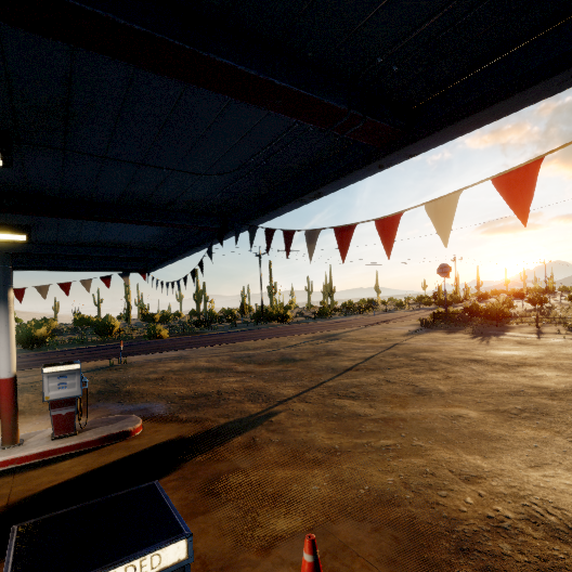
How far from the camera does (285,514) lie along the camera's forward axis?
4.50 m

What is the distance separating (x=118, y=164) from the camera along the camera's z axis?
12.2ft

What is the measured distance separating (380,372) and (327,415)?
4.66m

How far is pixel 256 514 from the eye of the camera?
181 inches

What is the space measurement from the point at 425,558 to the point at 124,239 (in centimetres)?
741

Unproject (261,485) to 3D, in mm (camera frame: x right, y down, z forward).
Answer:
(-371, 3135, 5288)

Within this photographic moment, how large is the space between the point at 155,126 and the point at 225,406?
806 cm

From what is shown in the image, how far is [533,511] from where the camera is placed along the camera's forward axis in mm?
4114

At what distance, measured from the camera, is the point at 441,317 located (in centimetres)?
2819

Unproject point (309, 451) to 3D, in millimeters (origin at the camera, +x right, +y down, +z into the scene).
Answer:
(452, 3146, 6415)

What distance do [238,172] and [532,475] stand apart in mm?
6007

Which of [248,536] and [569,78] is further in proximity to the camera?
[248,536]

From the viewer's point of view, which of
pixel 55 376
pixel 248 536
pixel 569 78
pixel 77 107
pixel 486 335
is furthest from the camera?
pixel 486 335

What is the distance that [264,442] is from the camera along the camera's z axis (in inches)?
273

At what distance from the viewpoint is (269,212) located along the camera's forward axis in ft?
15.4

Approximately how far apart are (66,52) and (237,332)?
28.1m

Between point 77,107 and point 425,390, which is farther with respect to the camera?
point 425,390

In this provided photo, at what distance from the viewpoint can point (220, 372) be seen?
45.4ft

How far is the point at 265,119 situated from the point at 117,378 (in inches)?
506

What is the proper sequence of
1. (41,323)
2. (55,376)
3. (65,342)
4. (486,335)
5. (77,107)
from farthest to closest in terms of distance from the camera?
(41,323) → (65,342) → (486,335) → (55,376) → (77,107)

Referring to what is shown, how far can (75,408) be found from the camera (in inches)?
293

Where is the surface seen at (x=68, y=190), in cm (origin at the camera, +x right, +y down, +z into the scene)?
(-267, -117, 442)

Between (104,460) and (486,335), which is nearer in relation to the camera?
(104,460)
